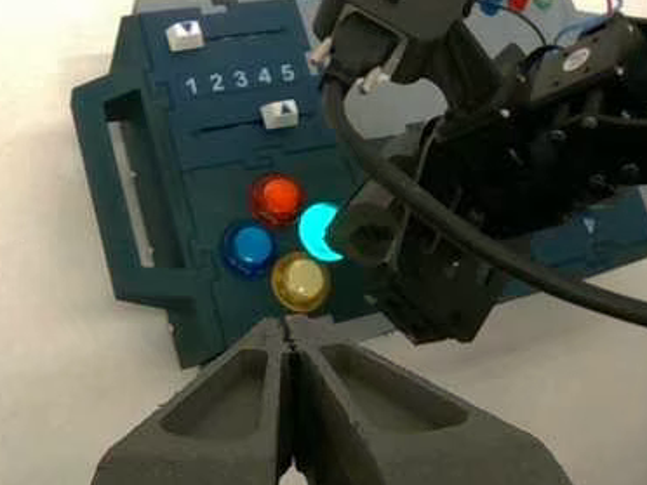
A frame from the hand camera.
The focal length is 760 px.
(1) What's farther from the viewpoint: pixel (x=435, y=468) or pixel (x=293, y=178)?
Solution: Pixel (x=293, y=178)
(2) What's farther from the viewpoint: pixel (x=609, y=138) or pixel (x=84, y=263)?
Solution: Pixel (x=84, y=263)
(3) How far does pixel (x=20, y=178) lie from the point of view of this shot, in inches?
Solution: About 18.0 inches
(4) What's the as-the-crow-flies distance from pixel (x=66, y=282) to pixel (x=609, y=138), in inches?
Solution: About 12.6 inches
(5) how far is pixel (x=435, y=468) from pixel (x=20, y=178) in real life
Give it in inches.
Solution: About 17.0 inches
